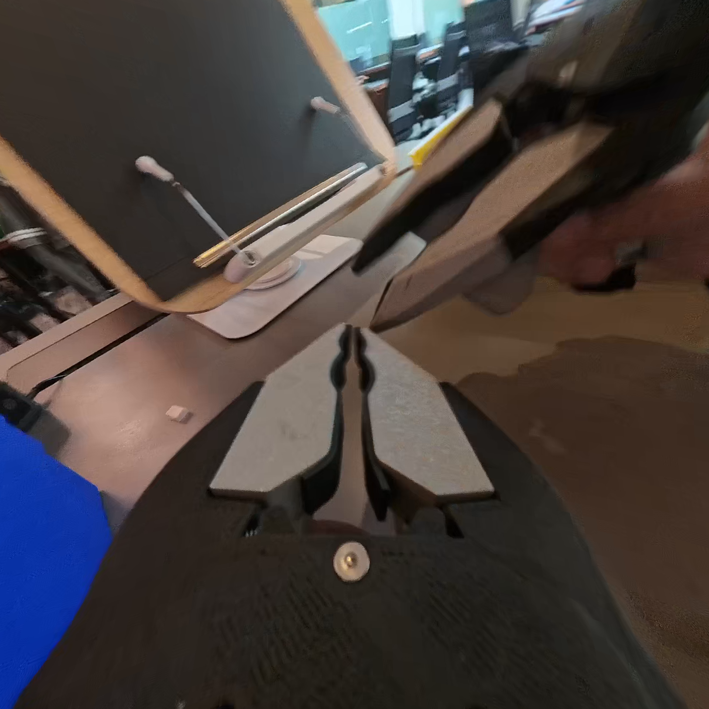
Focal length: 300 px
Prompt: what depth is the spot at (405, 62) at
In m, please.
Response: ~2.189 metres.

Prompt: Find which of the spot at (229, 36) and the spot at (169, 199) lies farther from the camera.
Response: The spot at (229, 36).

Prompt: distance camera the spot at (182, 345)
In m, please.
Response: ~0.336 metres.

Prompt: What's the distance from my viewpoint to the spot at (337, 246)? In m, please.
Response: ~0.419 metres.

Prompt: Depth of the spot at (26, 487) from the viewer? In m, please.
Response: ~0.146 metres.

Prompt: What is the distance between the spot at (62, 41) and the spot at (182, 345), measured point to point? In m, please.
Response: ~0.240 metres.

